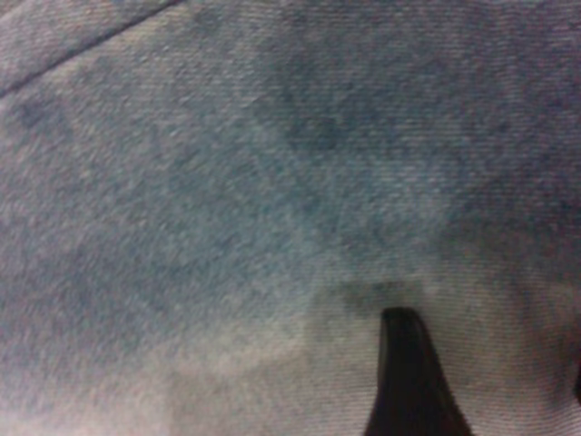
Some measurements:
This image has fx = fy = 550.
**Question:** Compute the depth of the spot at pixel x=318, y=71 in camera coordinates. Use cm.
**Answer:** 12.4 centimetres.

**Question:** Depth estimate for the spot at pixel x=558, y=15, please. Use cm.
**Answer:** 11.7 centimetres.

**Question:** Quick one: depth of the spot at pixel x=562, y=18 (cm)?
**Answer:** 11.7 centimetres.

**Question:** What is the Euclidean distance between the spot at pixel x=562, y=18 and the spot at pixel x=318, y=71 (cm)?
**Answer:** 5.2 centimetres.

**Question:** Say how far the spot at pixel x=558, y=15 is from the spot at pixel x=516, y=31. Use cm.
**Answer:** 0.9 centimetres.

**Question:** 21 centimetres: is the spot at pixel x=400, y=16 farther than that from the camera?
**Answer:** No.

